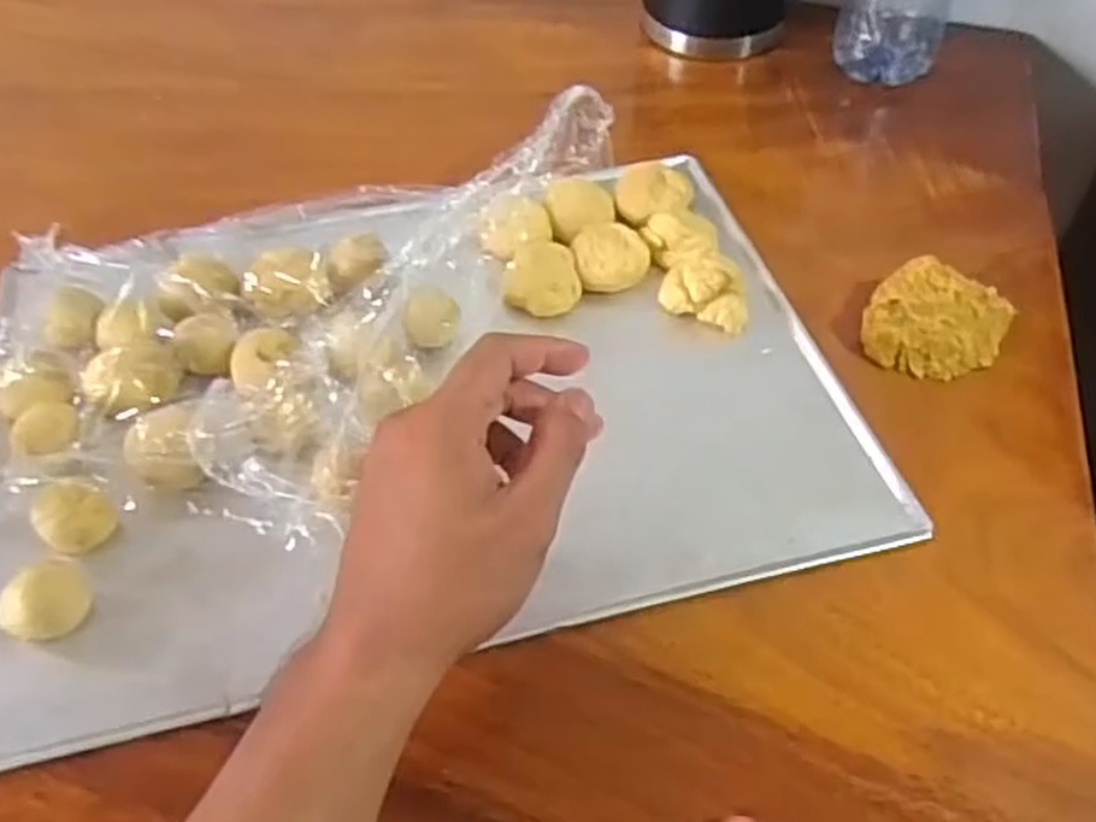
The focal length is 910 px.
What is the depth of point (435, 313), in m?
0.498
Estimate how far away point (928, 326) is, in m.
0.504
